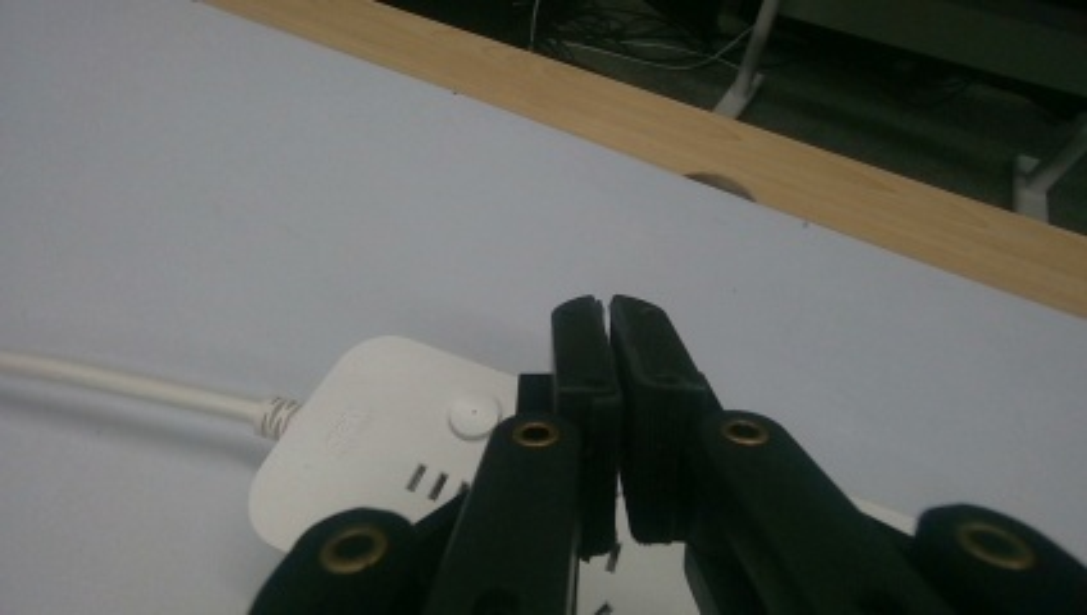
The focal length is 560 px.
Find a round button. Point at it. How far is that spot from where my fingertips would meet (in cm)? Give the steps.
Where the fingertips would meet: at (586, 339), depth ≈ 11.2 cm
Round button: at (478, 408), depth ≈ 15.7 cm
Ahead = object depth - fingertip depth = 15.7 - 11.2 = 4.5 cm
Right of the fingertips ≈ -2.7 cm
Down from the fingertips ≈ 2.2 cm
Distance = √(ahead² + right² + down²) = √(4.5² + (-2.7)² + 2.2²) = 5.7 cm
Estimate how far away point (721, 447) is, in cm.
6.7
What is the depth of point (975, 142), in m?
1.534
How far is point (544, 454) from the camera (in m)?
0.066
